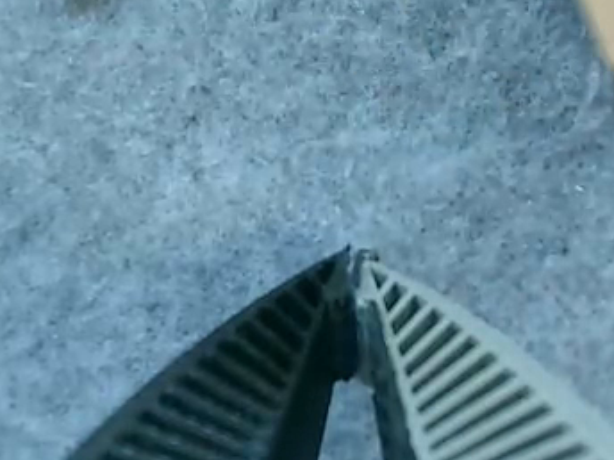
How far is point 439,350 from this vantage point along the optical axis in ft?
0.335

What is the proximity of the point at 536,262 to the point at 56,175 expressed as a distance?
0.279 ft

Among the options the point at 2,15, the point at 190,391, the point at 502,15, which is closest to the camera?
the point at 190,391

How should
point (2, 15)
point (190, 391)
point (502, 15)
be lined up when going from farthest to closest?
point (2, 15) → point (502, 15) → point (190, 391)

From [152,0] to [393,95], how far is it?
4.6 centimetres

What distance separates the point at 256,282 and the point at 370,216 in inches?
0.89

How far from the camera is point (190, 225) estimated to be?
142 mm

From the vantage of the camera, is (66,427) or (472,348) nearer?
(472,348)

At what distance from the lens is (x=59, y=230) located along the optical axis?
0.487 feet

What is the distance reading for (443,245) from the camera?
13.0 centimetres

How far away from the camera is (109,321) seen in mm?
147

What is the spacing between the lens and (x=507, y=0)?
126 millimetres

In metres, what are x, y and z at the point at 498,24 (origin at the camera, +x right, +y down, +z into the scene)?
(0.031, -0.033, 0.127)

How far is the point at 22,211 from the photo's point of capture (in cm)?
15.0

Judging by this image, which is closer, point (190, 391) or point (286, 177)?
point (190, 391)

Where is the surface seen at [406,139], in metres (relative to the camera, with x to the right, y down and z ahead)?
(0.016, -0.015, 0.131)

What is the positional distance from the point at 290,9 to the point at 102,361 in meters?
0.069

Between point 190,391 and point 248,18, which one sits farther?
point 248,18

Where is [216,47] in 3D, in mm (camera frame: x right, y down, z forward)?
(-16, -32, 139)

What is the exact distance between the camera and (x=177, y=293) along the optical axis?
143 mm

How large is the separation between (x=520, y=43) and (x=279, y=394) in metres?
0.068

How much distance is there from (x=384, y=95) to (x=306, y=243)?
0.092 feet

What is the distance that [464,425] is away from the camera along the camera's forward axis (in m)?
0.090
